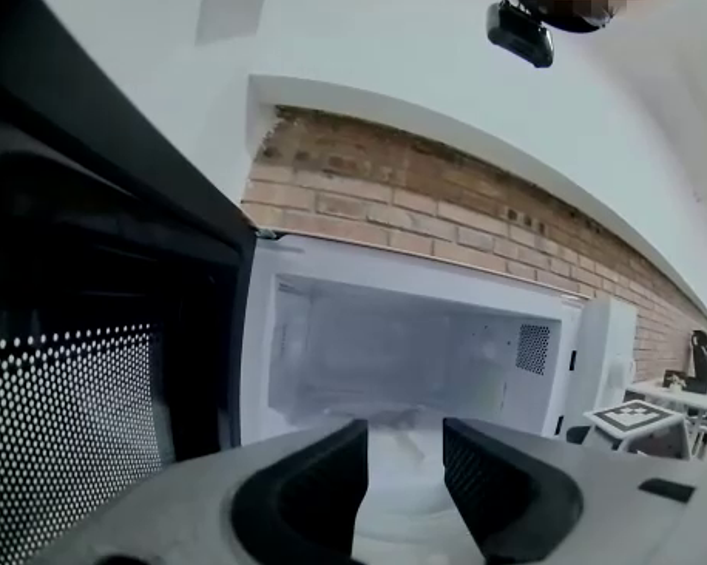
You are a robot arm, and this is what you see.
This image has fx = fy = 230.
- camera range to point (400, 368): 438mm
- foreground pick, point (564, 193) vs point (522, 416): point (522, 416)
- distance from point (372, 332) to point (264, 153): 499mm
- estimated depth of point (264, 153): 546mm
- point (281, 365) z distance from camera: 349mm
- greater camera distance (point (372, 332), point (590, 218)): point (590, 218)
